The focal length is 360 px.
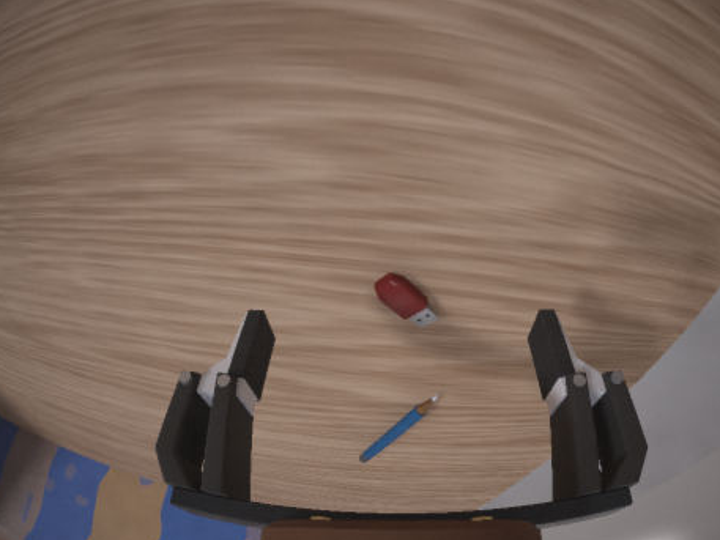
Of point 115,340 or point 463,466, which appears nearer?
point 115,340

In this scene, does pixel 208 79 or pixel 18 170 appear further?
pixel 18 170

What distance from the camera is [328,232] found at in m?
0.159

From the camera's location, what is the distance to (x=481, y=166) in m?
0.132

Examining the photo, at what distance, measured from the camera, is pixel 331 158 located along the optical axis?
13.6 cm

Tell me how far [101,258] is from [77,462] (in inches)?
30.45

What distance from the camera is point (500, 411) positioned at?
0.847 ft

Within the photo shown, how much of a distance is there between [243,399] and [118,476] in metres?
0.787

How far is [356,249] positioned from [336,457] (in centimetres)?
27.2

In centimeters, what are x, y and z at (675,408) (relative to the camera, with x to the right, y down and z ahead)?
(202.4, 87.1, 156.8)

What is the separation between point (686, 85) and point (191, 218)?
0.227 metres

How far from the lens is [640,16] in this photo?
8.0 centimetres

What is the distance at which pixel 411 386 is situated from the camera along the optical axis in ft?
0.779

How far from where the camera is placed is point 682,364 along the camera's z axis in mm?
1249

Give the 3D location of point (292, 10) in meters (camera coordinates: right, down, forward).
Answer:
(-0.025, -0.088, 0.100)

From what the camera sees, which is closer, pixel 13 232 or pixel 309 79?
pixel 309 79

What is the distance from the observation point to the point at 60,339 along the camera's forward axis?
24.9 centimetres

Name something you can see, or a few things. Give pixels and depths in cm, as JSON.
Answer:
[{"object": "pen", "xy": [397, 430], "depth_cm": 26.8}, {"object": "plug", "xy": [405, 299], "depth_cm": 17.1}]
